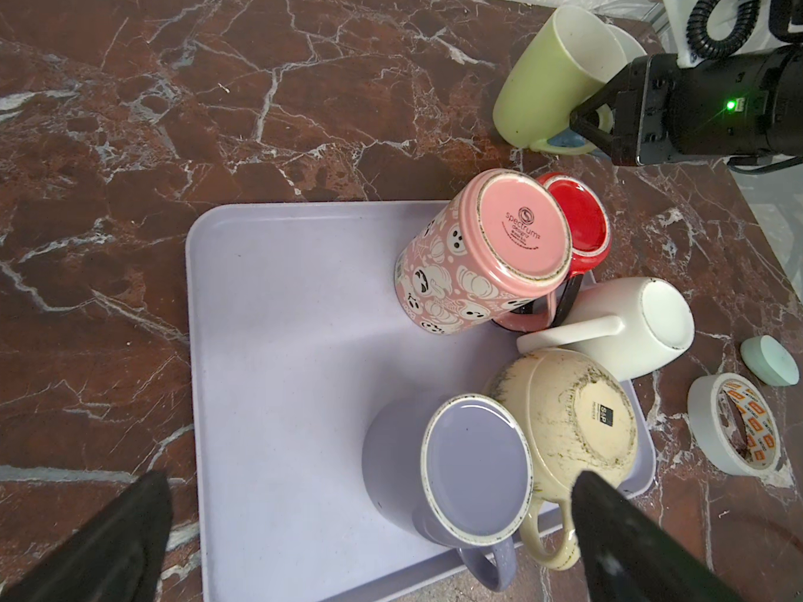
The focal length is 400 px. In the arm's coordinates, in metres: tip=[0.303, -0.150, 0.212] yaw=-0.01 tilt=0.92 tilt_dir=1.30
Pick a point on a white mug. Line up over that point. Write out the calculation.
White mug: pixel (633, 334)
Going straight down, the gripper lands at: (277, 474)
Gap right in the picture ≈ 0.236 m
Gap up in the picture ≈ 0.084 m
Picture right, in the arm's axes = (cos(yaw), sin(yaw)) = (cos(-0.01), sin(-0.01)) = (1.000, -0.010)
Picture up, in the arm's axes = (-sin(yaw), cos(yaw)) = (0.010, 1.000)
Move = gap right × picture right + gap up × picture up = 0.236 × (1.000, -0.010) + 0.084 × (0.010, 1.000) = (0.237, 0.082) m
Goal = tip + move = (0.303, -0.150) + (0.237, 0.082) = (0.540, -0.068) m
Length of the move = √(0.237² + 0.082²) = 0.251 m
Already lined up (within 0.02 m)? 0.251 ≥ 0.02, so no
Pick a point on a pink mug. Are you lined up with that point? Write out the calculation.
Pink mug: pixel (485, 260)
Going straight down, the gripper lands at: (277, 474)
Gap right in the picture ≈ 0.100 m
Gap up in the picture ≈ 0.110 m
Picture right, in the arm's axes = (cos(yaw), sin(yaw)) = (cos(-0.01), sin(-0.01)) = (1.000, -0.010)
Picture up, in the arm's axes = (-sin(yaw), cos(yaw)) = (0.010, 1.000)
Move = gap right × picture right + gap up × picture up = 0.100 × (1.000, -0.010) + 0.110 × (0.010, 1.000) = (0.101, 0.109) m
Goal = tip + move = (0.303, -0.150) + (0.101, 0.109) = (0.404, -0.041) m
Length of the move = √(0.101² + 0.109²) = 0.149 m
Lined up (within 0.02 m)? 0.149 ≥ 0.02, so no
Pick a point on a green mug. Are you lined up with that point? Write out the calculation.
Green mug: pixel (540, 84)
Going straight down, the gripper lands at: (277, 474)
Gap right in the picture ≈ 0.193 m
Gap up in the picture ≈ 0.293 m
Picture right, in the arm's axes = (cos(yaw), sin(yaw)) = (cos(-0.01), sin(-0.01)) = (1.000, -0.010)
Picture up, in the arm's axes = (-sin(yaw), cos(yaw)) = (0.010, 1.000)
Move = gap right × picture right + gap up × picture up = 0.193 × (1.000, -0.010) + 0.293 × (0.010, 1.000) = (0.196, 0.291) m
Goal = tip + move = (0.303, -0.150) + (0.196, 0.291) = (0.499, 0.141) m
Length of the move = √(0.196² + 0.291²) = 0.351 m
Lined up (within 0.02 m)? 0.351 ≥ 0.02, so no
